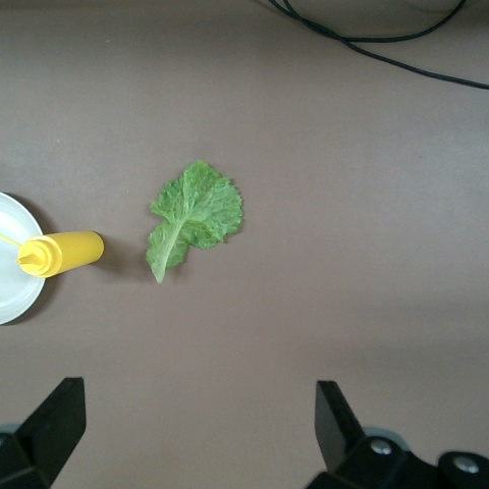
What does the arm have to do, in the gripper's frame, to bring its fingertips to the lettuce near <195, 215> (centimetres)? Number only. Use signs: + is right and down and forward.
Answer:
-3, -6, 39
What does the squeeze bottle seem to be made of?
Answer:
It seems to be made of plastic.
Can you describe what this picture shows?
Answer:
A green leaf lies on a plain greyish-brown surface near a yellow squeeze bottle and a partly visible white dish, with black cables at the top and black gripper parts at the bottom.
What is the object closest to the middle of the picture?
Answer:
It is a green leaf that looks like lettuce.
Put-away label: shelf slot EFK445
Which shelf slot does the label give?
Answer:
The label gives shelf slot EFK445.
